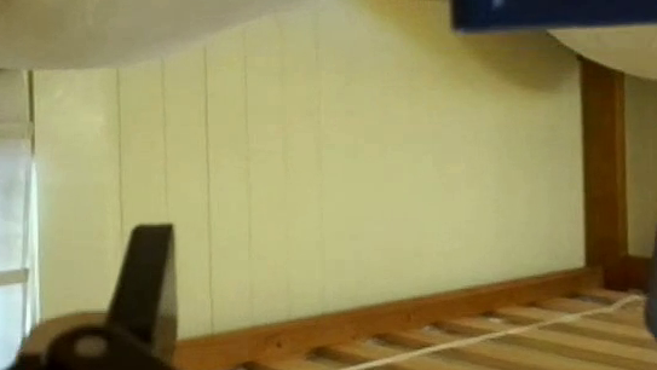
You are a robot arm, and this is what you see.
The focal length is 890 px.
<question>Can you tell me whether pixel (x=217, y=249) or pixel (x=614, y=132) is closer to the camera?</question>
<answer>Measured from the camera, the closer of pixel (x=217, y=249) and pixel (x=614, y=132) is pixel (x=217, y=249).</answer>
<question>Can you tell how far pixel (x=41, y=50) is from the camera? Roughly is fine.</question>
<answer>From where the picture was taken, pixel (x=41, y=50) is about 0.5 m away.</answer>
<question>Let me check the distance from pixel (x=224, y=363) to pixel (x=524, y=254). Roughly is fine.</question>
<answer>The segment joining pixel (x=224, y=363) and pixel (x=524, y=254) has a length of 0.8 m.</answer>
